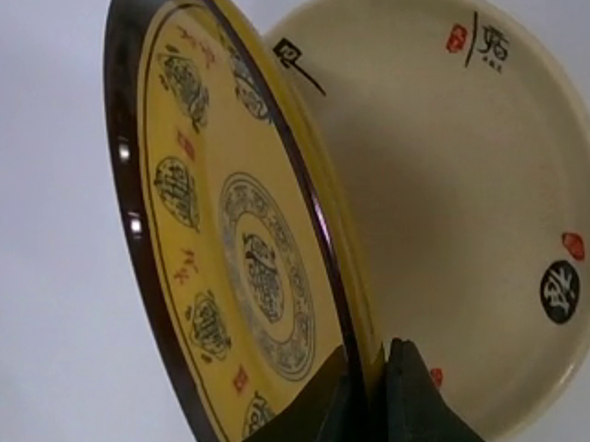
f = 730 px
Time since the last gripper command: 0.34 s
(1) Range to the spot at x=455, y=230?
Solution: 21.8cm.
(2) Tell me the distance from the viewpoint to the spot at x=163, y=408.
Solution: 32.7cm.
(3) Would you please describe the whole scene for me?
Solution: A dark gripper at the bottom of the view is holding a tilted yellow plate with a dark rim and ornate dark and red designs. Behind it, a cream plate with black and red character-like markings near its edge rests on a plain, pale surface.
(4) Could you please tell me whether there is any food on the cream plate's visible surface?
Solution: No, none is visible.
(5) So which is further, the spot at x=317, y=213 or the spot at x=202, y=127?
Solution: The spot at x=202, y=127.
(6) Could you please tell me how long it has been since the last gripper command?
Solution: 0.34 s
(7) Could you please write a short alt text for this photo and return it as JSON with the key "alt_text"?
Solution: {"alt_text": "A dark gripper holding a yellow patterned plate with a dark rim, with a cream plate lying behind it on a pale surface"}
